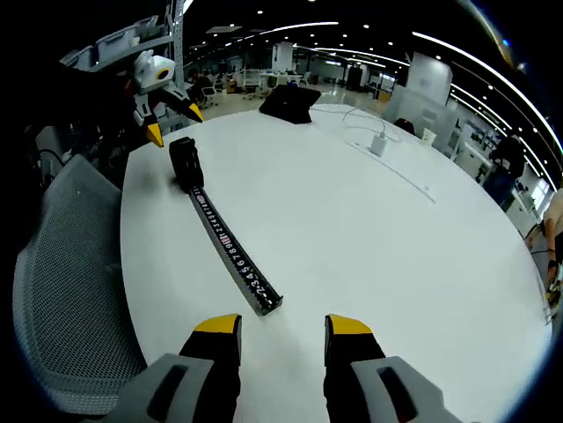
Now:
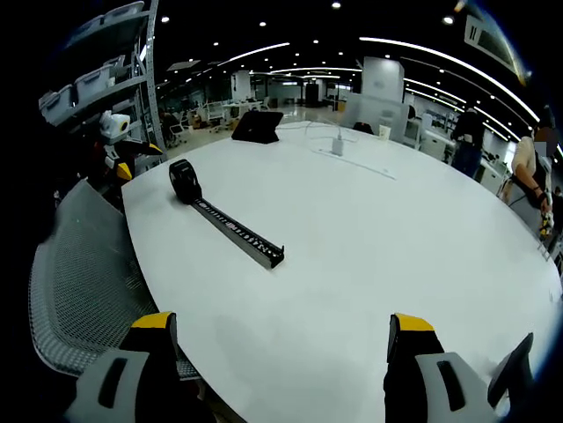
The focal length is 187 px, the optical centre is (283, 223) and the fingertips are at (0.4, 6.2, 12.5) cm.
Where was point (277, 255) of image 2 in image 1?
[273, 303]
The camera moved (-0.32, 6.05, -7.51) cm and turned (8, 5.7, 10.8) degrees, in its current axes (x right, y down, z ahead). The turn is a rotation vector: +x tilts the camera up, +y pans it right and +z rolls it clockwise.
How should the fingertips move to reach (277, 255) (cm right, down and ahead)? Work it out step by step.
Same point in image 1: (273, 303)
Lens distortion: small
Without the rotation = (273, 303) rotated by (-8, -5.7, -10.8) degrees = (272, 339)
Shift in y = 339 - 255 = 84 px
Pixels from centre = 339 - 223 = 116 px
Depth = (focal length * move down - pixels from centre * move ahead) / shift = (187 * 6.05 - 116 * (-7.51)) / 84 = (1131.35 - (-871.16)) / 84 = 2002.51 / 84 = 23.8 cm
Right of the camera = (x - centre x) * depth / focal length = (277 - 283) * 23.8 / 187 = -0.8 cm
Down from the camera = (y - centre y) * depth / focal length = (255 - 223) * 23.8 / 187 = 4.1 cm
Offset = (right, down, depth) - fingertips = (-0.8, 4.1, 23.8) - (0.4, 6.2, 12.5) = (-1.2, -2.1, 11.3) cm
Between the fingers? no
